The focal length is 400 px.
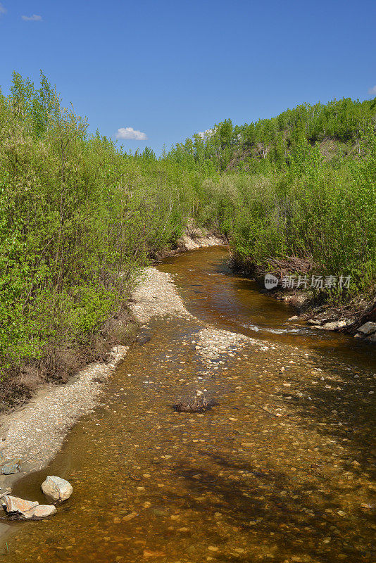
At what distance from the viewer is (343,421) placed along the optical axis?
39.5ft

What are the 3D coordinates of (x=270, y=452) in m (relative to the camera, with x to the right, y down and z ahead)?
(2.15, 4.50, 10.44)

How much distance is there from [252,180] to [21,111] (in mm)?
44134

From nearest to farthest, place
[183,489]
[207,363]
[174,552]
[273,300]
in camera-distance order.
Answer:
1. [174,552]
2. [183,489]
3. [207,363]
4. [273,300]

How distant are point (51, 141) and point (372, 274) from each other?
1620cm

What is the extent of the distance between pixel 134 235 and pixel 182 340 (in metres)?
5.91

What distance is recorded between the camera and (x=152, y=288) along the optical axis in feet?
99.1

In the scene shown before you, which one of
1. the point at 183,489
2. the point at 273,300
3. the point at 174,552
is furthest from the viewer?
the point at 273,300

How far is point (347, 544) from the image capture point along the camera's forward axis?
23.5ft

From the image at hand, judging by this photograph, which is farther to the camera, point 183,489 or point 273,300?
point 273,300

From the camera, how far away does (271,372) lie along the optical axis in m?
16.0

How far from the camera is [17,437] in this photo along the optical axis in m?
10.8

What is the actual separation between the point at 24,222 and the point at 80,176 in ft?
16.6

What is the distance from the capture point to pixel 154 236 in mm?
42250

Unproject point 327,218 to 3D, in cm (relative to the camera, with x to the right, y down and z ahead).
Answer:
(840, -381, 2403)

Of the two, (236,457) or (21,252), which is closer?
(236,457)

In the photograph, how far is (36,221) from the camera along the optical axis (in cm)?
1378

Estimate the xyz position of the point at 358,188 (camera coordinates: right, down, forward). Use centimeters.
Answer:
(909, -495, 2127)

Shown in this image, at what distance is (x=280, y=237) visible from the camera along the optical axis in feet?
95.8

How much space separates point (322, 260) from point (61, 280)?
1532cm

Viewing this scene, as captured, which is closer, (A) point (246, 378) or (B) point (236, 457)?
(B) point (236, 457)

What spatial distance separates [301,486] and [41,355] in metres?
8.77

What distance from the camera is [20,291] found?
12688 mm
